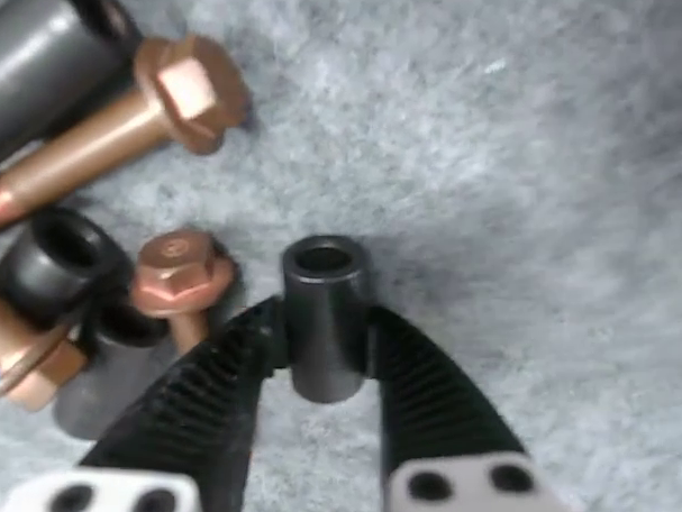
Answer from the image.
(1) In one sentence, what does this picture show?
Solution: A gripper with black ridged fingers holds a dark hollow cylinder above a mottled grey surface, with copper-coloured bolts and more dark cylinders lying to the left.
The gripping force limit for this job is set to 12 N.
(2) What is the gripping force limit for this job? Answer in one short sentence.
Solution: The gripping force limit is 12 N.
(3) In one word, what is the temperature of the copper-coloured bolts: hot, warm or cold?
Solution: Unknown
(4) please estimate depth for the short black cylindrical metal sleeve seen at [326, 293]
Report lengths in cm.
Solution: 10.4 centimetres.
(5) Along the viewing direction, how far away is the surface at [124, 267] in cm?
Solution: 12.1 centimetres.
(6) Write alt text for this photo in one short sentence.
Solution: Gripper fingers pinch a dark metal sleeve beside a group of coppery bolts and other sleeves.
